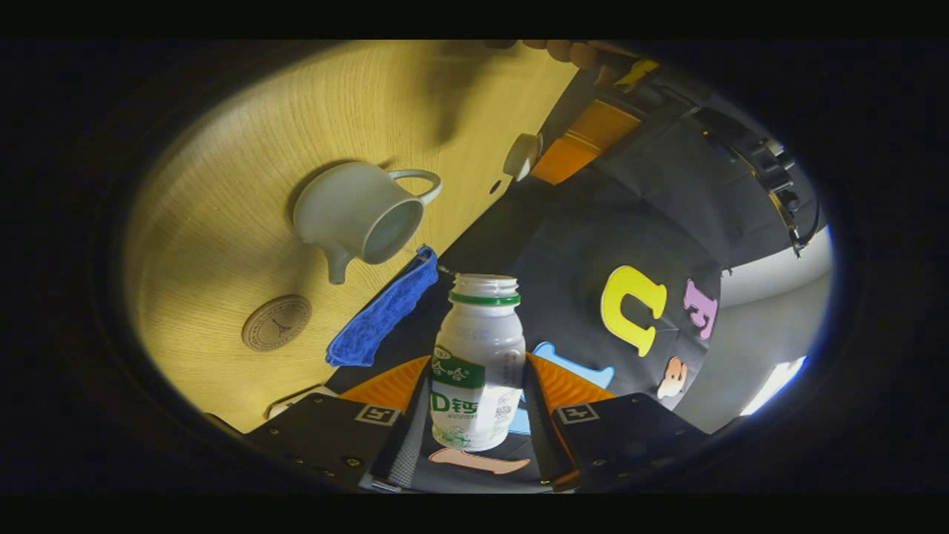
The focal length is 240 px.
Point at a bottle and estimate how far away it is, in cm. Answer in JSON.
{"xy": [479, 357], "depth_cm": 11.6}
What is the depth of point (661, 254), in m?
0.72
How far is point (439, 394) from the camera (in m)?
0.13
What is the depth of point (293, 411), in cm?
6.3
